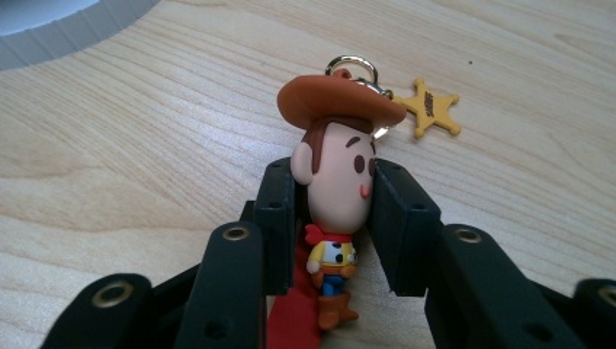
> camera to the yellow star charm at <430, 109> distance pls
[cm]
Looks like 13.2 centimeters.
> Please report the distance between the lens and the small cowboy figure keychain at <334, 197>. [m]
About 0.086 meters from the camera.
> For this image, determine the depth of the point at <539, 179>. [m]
I'd estimate 0.123 meters.
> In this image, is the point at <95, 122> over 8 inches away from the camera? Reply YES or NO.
NO
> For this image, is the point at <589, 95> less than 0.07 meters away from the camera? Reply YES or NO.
NO
